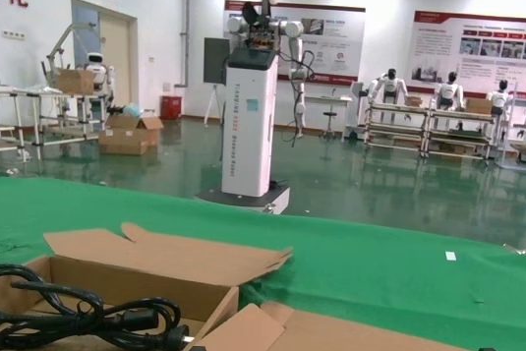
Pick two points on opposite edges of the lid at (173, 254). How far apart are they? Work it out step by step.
Physical size ≈ 31.0 cm
Edges: (47, 234), (274, 270)
Size in the image = √((274 − 47)² + (270 − 234)²) = 230 px
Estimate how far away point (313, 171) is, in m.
4.508
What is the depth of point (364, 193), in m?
3.891
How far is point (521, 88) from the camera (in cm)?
630.5
